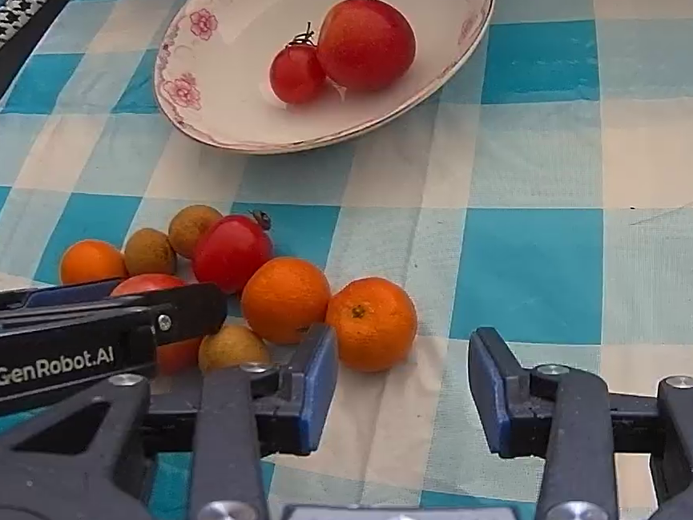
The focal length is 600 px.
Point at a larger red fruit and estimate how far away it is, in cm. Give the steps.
Position in the image: (365, 37)
Edges: (319, 44), (415, 44)
Apparent span = 415 − 319 = 96 px
Actual span ≈ 4.5 cm
Distance from the camera = focal length × actual span ÷ apparent span = 600 × 4.5 ÷ 96 = 28.1 cm
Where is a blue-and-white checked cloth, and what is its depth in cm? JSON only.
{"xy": [690, 160], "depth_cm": 22.9}
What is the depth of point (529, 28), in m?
0.296
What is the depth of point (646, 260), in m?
0.212
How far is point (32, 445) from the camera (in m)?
0.067
